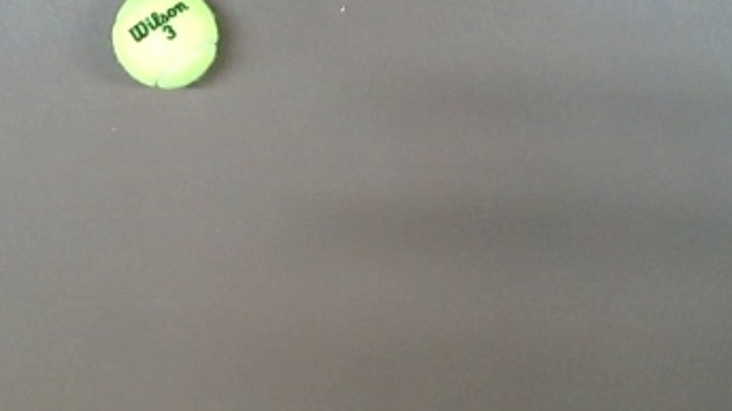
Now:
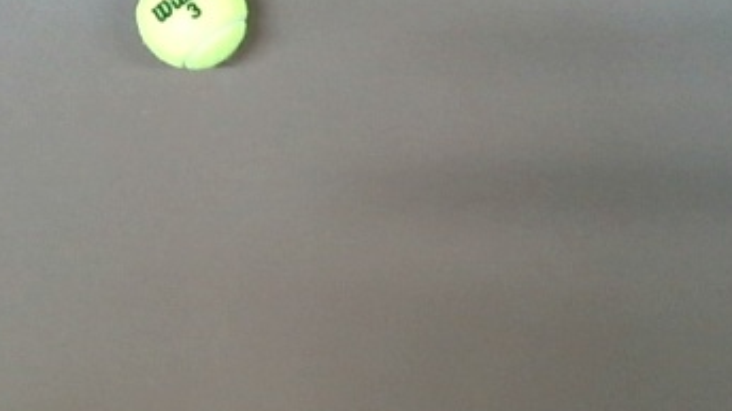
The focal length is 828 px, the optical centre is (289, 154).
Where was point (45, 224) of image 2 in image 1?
[12, 234]
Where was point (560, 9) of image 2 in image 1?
[507, 46]
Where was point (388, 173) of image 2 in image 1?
[345, 193]
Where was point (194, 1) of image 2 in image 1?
[170, 23]
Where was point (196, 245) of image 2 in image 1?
[159, 258]
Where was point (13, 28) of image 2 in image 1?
out of view
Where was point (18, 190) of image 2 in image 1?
out of view
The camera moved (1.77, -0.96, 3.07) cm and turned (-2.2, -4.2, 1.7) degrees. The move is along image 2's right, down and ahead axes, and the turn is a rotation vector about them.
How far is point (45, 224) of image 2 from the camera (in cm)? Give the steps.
Same point in image 1: (12, 234)
Lens distortion: small
With the camera's turn undone = (12, 234) rotated by (2.2, 4.2, -1.7) degrees = (81, 208)
Disparity in x = 81 - 45 = 36 px
Pixels from centre = 81 - 289 = -208 px
Depth = (focal length · move right - pixels from centre · move ahead) / disparity = (828 · 1.77 - (-208) · 3.07) / 36 = (1465.56 - (-638.56)) / 36 = 2104.12 / 36 = 58.4 cm
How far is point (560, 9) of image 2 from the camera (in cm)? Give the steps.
Same point in image 1: (507, 46)
Lens distortion: small
With the camera's turn undone = (507, 46) rotated by (2.2, 4.2, -1.7) degrees = (571, 3)
Disparity in x = 571 - 560 = 11 px
Pixels from centre = 571 - 289 = 282 px
Depth = (focal length · move right - pixels from centre · move ahead) / disparity = (828 · 1.77 - 282 · 3.07) / 11 = (1465.56 - 865.74) / 11 = 599.82 / 11 = 54.5 cm
